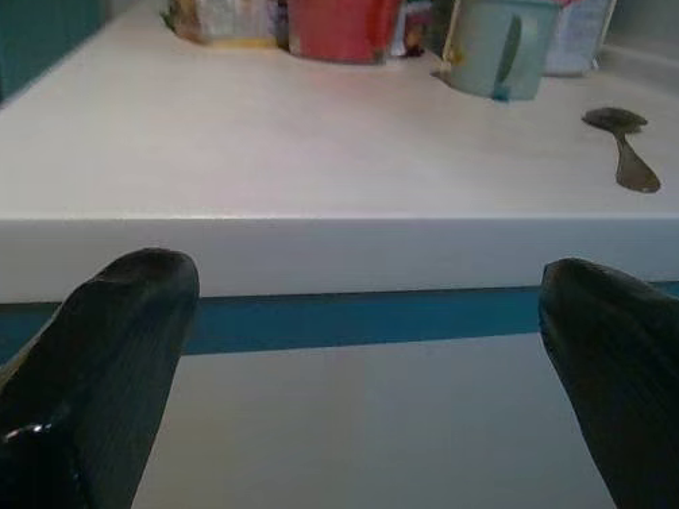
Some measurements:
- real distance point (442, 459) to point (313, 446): 8.2 cm
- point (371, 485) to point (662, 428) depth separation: 26.0 cm
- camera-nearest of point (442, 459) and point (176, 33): point (442, 459)
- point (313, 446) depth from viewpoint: 29.9 cm
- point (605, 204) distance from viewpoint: 25.8 cm
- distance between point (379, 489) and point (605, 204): 20.5 cm
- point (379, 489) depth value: 33.3 cm
